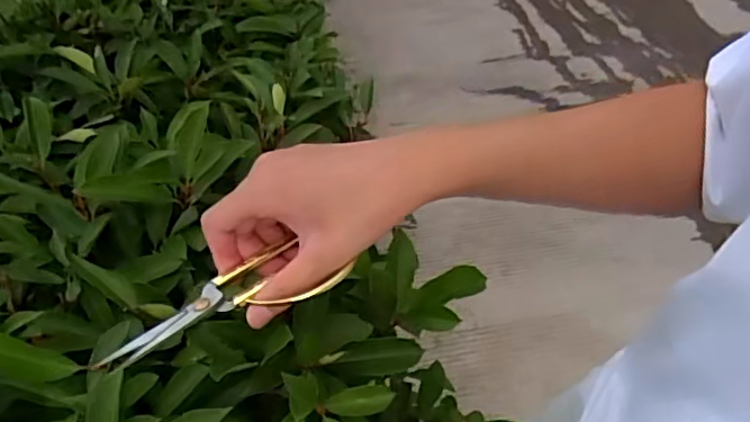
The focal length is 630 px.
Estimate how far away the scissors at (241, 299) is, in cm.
38.5
